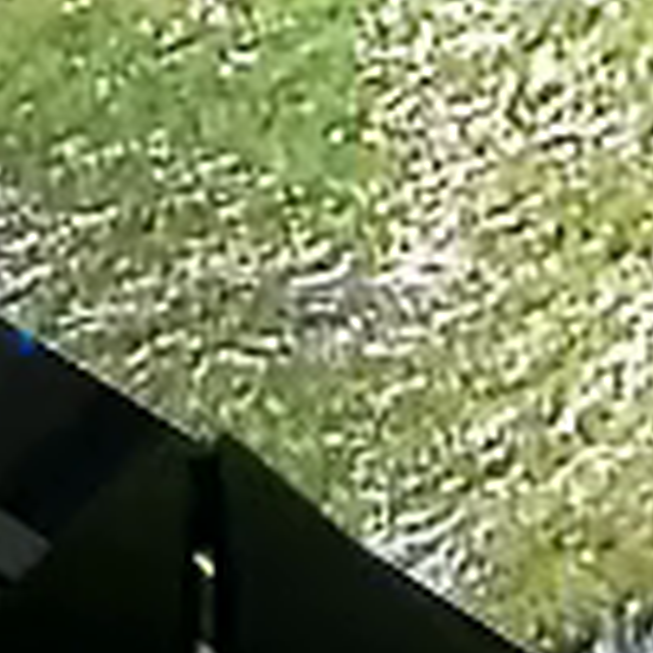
Tell me the distance between the surface at <501, 332> and the surface at <332, 287>.
[A] 7.1 centimeters [B] 15.5 centimeters [C] 3.3 centimeters [D] 1.5 centimeters
C

Is the gap between the camera and the surface at <559, 488> smaller than 62 centimeters?
[A] No [B] Yes
B

Can you measure the surface at <100, 158> to the surface at <326, 197>?
[A] 13.7 centimeters [B] 6.6 centimeters [C] 9.5 centimeters [D] 4.6 centimeters
D

How far away from the viewer does the surface at <100, 158> sit?
[A] 6.2 centimeters [B] 13.4 centimeters [C] 28.9 centimeters [D] 2.9 centimeters
C

Camera-to-surface at <501, 332> range?
[A] 14.5 centimeters [B] 10.3 centimeters [C] 20.4 centimeters [D] 28.7 centimeters
D

the depth at the surface at <326, 197>?
[A] 9.3 centimeters [B] 28.4 centimeters [C] 16.3 centimeters [D] 49.6 centimeters
B

How far off is the surface at <598, 410> from whoever took this picture?
[A] 28.8 centimeters [B] 19.7 centimeters
A

